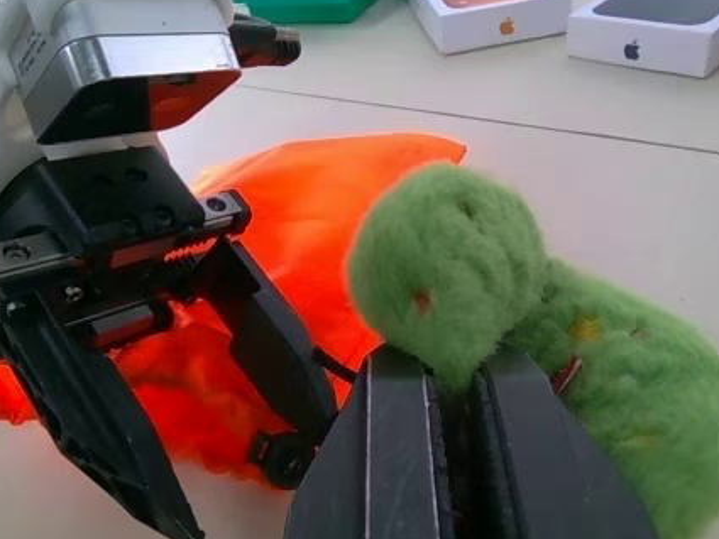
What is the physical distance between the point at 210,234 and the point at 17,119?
0.057 meters

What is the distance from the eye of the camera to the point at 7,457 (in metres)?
0.238

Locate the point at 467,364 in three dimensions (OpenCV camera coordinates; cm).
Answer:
(1.4, 1.2, 8.5)

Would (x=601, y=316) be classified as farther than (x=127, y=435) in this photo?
No

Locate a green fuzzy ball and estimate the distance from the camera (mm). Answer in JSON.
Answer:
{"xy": [520, 298], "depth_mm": 91}

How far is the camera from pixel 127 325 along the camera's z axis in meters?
0.179

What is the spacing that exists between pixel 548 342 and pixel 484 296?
0.061 ft

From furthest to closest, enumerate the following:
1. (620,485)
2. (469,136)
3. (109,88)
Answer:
(469,136) → (109,88) → (620,485)

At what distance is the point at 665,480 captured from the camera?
90mm

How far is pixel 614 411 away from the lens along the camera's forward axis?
9.3 cm

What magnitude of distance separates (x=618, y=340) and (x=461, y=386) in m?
0.028

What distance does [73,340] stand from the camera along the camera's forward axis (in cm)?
16.3

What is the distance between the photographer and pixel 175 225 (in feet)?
0.605

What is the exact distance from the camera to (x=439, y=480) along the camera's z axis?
0.065m

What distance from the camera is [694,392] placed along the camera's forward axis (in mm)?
94

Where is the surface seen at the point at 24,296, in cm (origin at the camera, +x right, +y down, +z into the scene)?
(-8.1, 0.7, 16.5)

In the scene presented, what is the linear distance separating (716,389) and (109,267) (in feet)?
0.478

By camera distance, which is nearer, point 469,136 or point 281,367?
point 281,367
